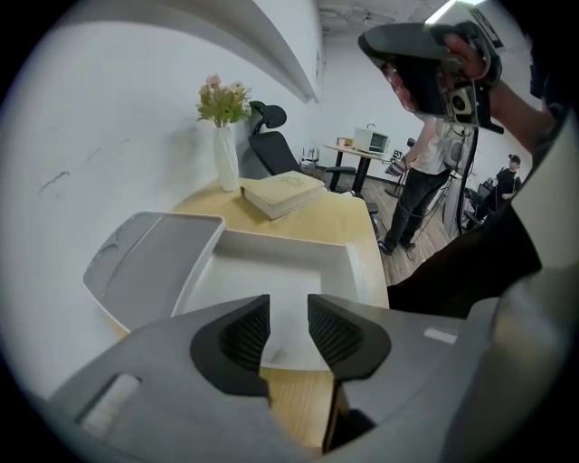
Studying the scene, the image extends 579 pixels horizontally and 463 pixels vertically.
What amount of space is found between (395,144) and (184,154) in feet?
13.138

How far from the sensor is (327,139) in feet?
9.630

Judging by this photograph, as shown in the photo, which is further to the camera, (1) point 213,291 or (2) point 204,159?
(2) point 204,159

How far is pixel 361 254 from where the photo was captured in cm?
28.3

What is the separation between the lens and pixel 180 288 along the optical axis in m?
0.124

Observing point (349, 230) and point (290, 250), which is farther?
point (349, 230)

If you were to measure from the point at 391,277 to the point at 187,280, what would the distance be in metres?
1.491

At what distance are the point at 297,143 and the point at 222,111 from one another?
1930mm

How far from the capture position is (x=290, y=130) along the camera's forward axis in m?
1.497

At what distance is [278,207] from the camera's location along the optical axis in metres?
0.348

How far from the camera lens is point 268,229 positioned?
1.095ft

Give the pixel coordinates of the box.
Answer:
(289, 238)

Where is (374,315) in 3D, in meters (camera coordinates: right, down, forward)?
(0.048, 0.048, 0.061)

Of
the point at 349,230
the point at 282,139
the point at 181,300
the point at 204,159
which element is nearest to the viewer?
the point at 181,300

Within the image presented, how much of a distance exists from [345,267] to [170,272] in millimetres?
246

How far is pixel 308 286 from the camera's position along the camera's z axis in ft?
0.698

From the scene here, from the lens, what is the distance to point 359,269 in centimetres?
17.9

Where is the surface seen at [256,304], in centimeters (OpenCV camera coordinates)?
(-2.5, 5.8, 9.5)
